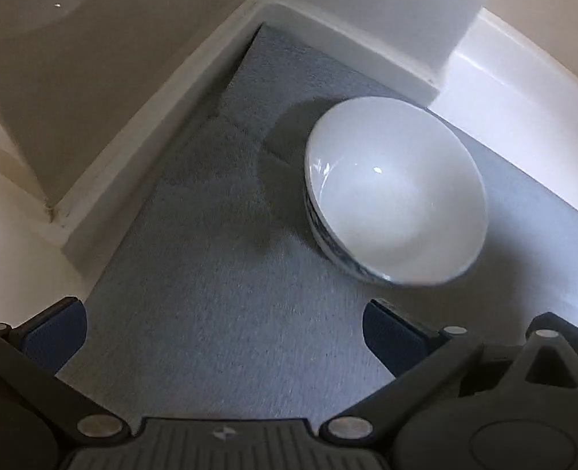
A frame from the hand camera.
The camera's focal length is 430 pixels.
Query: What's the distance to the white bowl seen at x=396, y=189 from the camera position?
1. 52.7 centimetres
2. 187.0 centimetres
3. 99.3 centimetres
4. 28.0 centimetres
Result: 4
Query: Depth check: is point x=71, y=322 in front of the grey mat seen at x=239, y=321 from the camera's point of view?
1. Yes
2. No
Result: 1
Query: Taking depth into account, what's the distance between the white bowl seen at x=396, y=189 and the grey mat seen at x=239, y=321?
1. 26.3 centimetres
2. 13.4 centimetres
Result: 2
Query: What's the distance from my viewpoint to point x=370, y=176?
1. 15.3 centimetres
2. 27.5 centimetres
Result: 2
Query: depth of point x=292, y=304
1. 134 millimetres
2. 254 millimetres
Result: 2
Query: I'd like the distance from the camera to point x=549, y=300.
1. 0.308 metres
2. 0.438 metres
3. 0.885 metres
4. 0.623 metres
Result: 1
